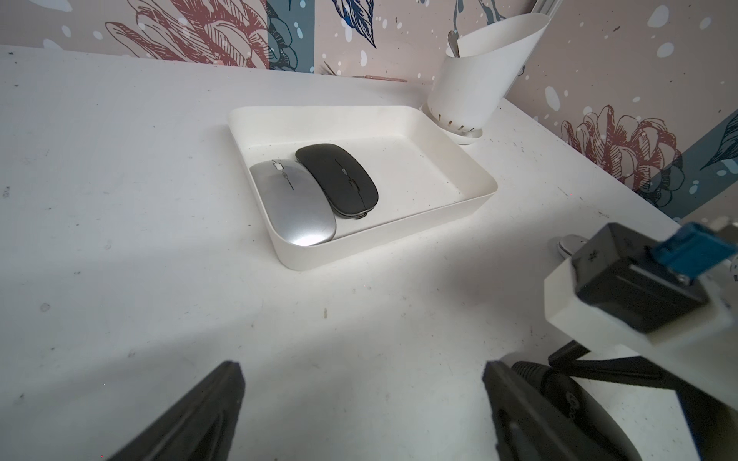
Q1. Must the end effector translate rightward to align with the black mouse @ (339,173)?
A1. no

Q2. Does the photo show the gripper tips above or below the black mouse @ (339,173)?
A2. below

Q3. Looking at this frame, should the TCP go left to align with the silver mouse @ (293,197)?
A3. yes

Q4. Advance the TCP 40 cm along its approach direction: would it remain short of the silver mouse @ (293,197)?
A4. no

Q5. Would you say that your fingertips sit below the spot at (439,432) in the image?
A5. no

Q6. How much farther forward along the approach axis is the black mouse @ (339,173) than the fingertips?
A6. around 0.206 m

